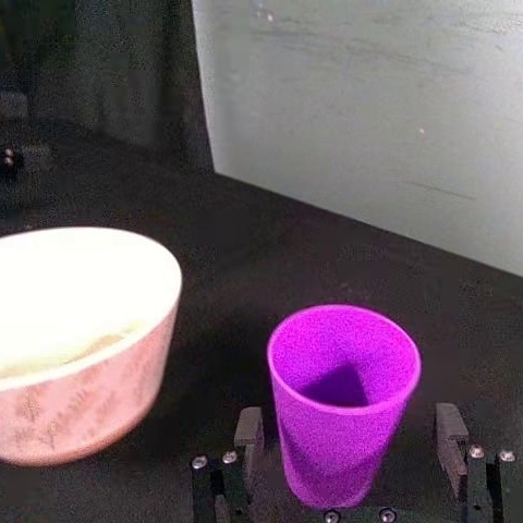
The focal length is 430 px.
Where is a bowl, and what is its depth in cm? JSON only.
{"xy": [75, 304], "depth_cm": 27.8}
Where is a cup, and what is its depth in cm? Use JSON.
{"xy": [344, 364], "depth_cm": 22.0}
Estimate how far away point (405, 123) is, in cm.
71.5
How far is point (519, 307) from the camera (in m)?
0.368
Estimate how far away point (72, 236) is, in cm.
26.7
